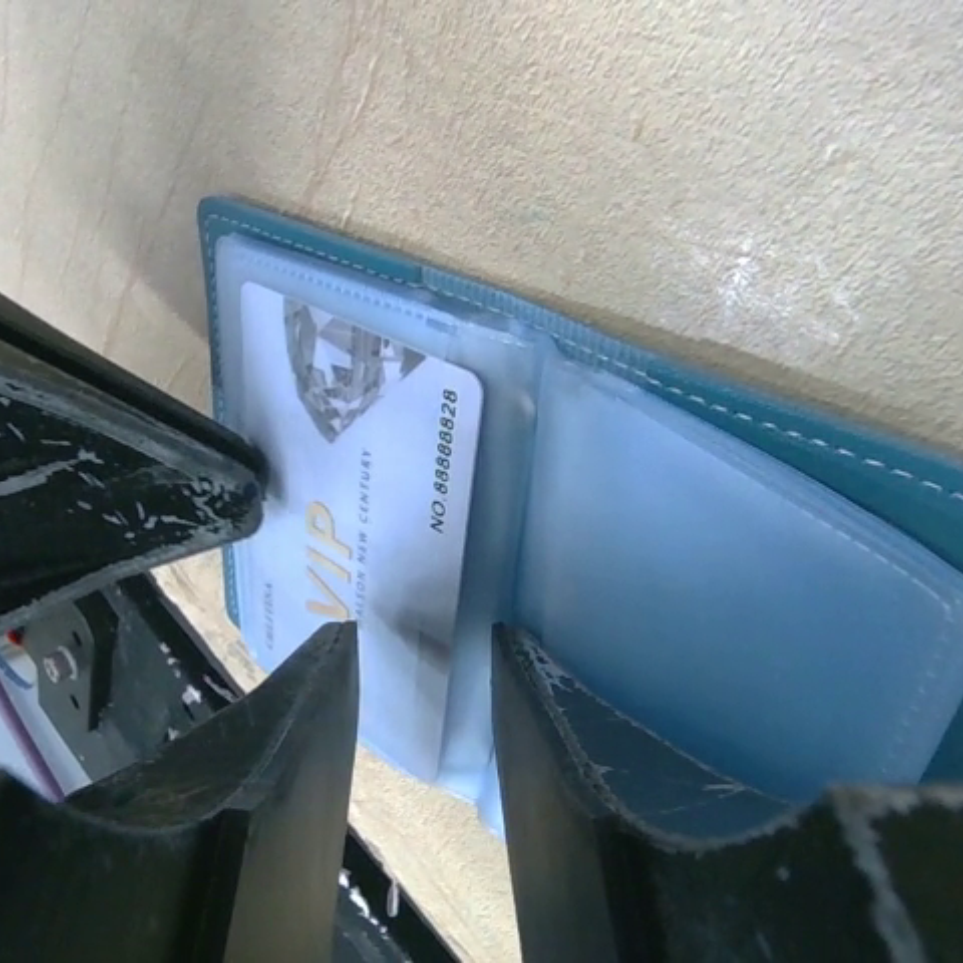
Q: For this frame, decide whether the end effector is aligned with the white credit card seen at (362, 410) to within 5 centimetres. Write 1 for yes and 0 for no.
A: 1
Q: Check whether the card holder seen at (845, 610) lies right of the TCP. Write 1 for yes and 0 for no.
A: 1
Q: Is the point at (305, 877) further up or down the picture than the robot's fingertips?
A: down
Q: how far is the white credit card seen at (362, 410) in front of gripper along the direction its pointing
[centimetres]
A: ~2.4 centimetres
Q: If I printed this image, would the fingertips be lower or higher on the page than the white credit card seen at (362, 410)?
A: lower
